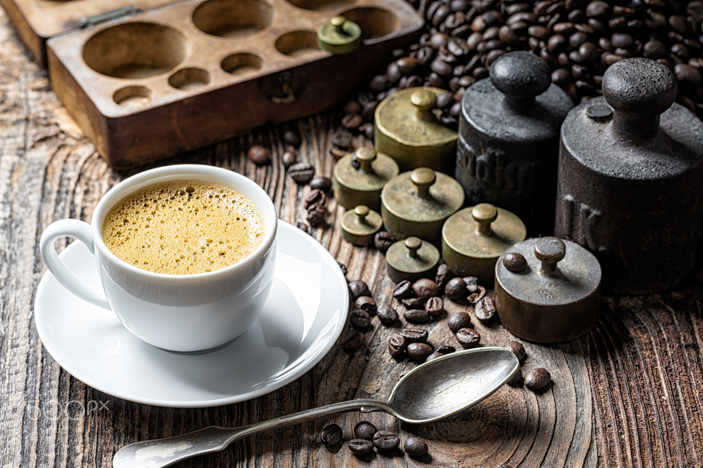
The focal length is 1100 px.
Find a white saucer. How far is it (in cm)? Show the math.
Pixel: (214, 372)
Endpoints: (49, 353), (344, 317)
Apparent size = √((344 - 49)² + (353 - 317)²) = 297 px
True size ≈ 11.5 cm
Distance from the camera = focal length × true size / apparent size = 1100 × 11.5 / 297 = 42.6 cm
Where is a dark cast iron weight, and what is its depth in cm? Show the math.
Pixel: (513, 139)
Endpoints: (513, 52), (528, 234)
Apparent size = √((528 - 513)² + (234 - 52)²) = 183 px
True size ≈ 8.2 cm
Distance from the camera = focal length × true size / apparent size = 1100 × 8.2 / 183 = 49.3 cm
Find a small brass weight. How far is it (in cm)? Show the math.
Pixel: (547, 290)
Endpoints: (495, 284), (599, 295)
Apparent size = √((599 - 495)² + (295 - 284)²) = 105 px
True size ≈ 4.3 cm
Distance from the camera = focal length × true size / apparent size = 1100 × 4.3 / 105 = 45.0 cm
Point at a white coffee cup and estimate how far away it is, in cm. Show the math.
Pixel: (172, 295)
Endpoints: (41, 254), (269, 286)
Apparent size = √((269 - 41)² + (286 - 254)²) = 230 px
True size ≈ 8.5 cm
Distance from the camera = focal length × true size / apparent size = 1100 × 8.5 / 230 = 40.7 cm
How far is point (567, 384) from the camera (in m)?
0.444
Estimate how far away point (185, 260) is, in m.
0.403
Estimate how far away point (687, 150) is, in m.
0.447
